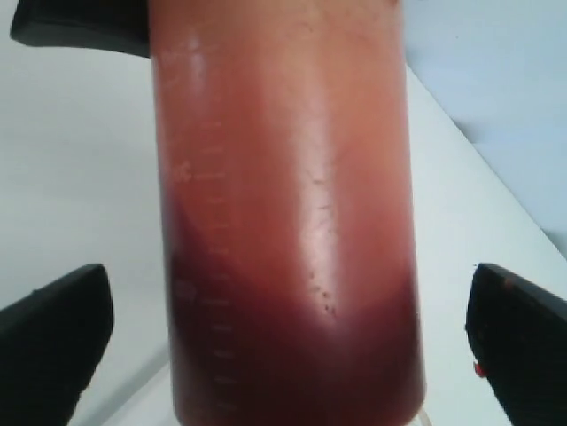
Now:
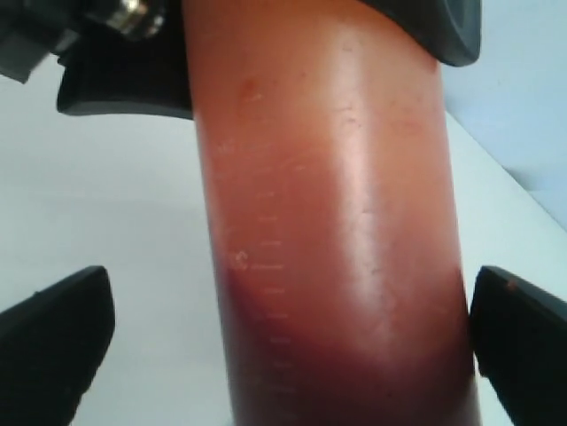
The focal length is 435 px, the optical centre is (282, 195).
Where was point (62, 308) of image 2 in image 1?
on the gripper
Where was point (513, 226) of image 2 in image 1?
[455, 173]
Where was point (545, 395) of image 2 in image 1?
on the gripper
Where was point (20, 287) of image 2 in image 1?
out of view
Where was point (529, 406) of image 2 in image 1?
on the gripper
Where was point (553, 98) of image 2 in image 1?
[502, 54]
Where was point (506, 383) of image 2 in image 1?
on the gripper
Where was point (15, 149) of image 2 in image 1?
out of view
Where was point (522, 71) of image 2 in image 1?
[477, 25]
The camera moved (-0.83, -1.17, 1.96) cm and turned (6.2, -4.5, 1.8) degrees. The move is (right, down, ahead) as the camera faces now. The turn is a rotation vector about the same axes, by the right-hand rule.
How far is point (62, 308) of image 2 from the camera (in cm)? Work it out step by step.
Same point in image 1: it moves with the camera, so can't triangulate
Depth by eye ≈ 8.7 cm
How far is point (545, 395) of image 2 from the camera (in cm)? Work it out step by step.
Same point in image 1: it moves with the camera, so can't triangulate
Depth by eye ≈ 6.9 cm
